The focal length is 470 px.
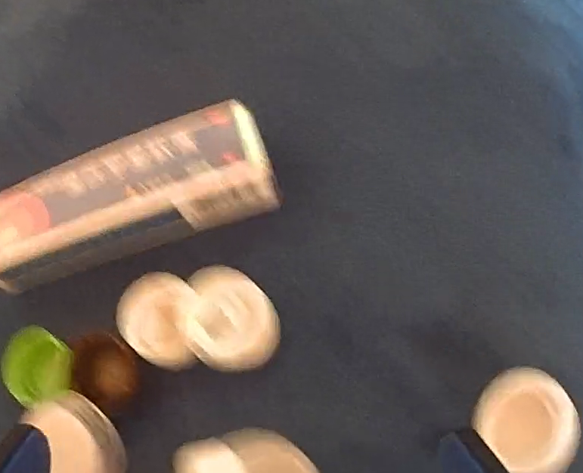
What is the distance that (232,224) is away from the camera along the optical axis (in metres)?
0.187

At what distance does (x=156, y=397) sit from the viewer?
0.523ft

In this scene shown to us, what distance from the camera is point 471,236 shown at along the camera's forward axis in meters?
0.169

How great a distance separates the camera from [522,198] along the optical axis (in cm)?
17.3

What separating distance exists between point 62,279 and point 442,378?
0.163 m

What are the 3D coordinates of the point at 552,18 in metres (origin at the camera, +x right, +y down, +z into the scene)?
(0.152, -0.131, 0.217)

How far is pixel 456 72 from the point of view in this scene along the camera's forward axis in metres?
0.206

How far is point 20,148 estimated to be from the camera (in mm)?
236

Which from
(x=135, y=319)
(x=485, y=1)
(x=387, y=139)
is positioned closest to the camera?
(x=135, y=319)

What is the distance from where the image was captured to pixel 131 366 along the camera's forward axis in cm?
16.3

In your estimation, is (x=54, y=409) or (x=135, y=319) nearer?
(x=54, y=409)

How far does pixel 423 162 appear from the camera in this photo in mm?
187

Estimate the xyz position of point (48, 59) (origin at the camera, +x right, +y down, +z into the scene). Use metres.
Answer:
(-0.160, -0.128, 0.271)

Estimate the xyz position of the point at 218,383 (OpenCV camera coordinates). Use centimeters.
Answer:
(-2.6, 5.2, 15.9)

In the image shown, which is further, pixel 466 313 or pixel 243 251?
pixel 243 251

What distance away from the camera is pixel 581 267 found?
0.157 m

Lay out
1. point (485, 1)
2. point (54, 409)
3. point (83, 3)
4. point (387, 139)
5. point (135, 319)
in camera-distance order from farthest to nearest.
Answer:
point (83, 3)
point (485, 1)
point (387, 139)
point (135, 319)
point (54, 409)

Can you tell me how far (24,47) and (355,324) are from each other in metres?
0.309

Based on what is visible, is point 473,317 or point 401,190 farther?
point 401,190

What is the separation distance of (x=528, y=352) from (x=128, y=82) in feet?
0.767

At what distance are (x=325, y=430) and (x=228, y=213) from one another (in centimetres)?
9.2

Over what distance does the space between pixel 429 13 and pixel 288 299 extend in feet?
0.580

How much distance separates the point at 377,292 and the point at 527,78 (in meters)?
0.136
